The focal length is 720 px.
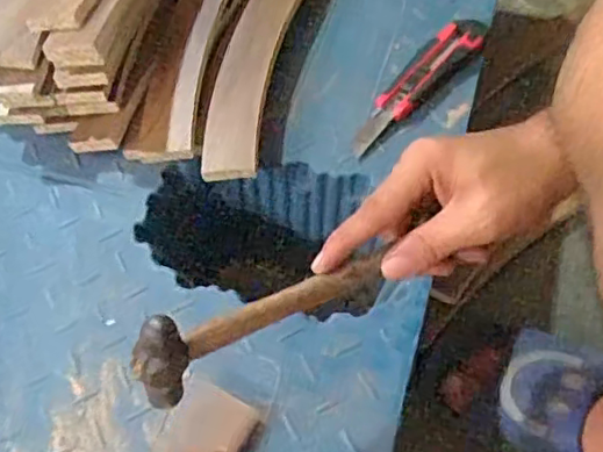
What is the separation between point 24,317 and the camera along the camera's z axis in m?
0.571

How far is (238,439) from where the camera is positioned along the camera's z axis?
501 mm

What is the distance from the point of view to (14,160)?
0.655 m

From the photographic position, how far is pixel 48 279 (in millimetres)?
592

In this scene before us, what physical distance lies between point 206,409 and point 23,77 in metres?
0.313

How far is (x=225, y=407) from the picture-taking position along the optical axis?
1.682ft

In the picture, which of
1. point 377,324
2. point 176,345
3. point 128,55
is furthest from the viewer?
point 128,55

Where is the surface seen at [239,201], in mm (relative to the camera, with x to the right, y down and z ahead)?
(-56, -23, 659)

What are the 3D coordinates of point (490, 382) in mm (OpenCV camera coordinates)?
(167, 137, 647)

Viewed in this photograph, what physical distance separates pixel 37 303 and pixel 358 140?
0.994 ft

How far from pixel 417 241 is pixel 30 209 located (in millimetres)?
356

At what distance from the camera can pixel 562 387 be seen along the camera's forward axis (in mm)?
596

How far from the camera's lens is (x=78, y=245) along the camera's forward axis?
0.604 m

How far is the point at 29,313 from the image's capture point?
57.3 cm

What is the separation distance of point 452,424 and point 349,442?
0.515 ft

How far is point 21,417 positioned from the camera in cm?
52.8

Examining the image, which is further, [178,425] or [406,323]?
[406,323]

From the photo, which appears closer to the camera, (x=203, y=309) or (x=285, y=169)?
(x=203, y=309)

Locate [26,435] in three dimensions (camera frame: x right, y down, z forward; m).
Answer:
(-0.196, 0.148, 0.521)

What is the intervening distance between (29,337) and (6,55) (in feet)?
0.773

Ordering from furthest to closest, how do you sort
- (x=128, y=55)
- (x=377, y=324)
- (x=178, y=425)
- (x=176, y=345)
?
(x=128, y=55), (x=377, y=324), (x=178, y=425), (x=176, y=345)

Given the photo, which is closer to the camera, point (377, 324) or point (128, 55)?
point (377, 324)

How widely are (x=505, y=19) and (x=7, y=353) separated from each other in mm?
646
